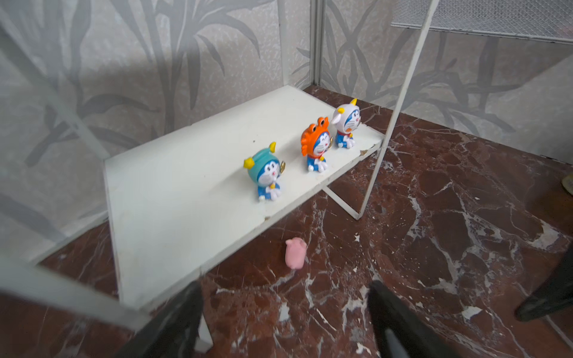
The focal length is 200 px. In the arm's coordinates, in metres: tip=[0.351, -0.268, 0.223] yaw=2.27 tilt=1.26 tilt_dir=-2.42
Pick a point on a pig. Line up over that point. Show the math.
Pig: at (295, 255)
Spot straight below the gripper: (294, 357)
Error right in the picture ≈ 0.006 m
Error up in the picture ≈ 0.107 m
Picture right, in the arm's axes = (cos(yaw), sin(yaw)) = (cos(2.27), sin(2.27)) = (-0.644, 0.765)
Picture up, in the arm's axes = (-sin(yaw), cos(yaw)) = (-0.765, -0.644)
Move = error right * picture right + error up * picture up = 0.006 * (-0.644, 0.765) + 0.107 * (-0.765, -0.644) = (-0.086, -0.064) m
Goal = tip + move = (0.351, -0.268) + (-0.086, -0.064) = (0.265, -0.332) m
Length of the move = sqrt((-0.086)^2 + (-0.064)^2) = 0.107 m
Lined up before moving (within 0.02 m)? 0.107 >= 0.02, so no
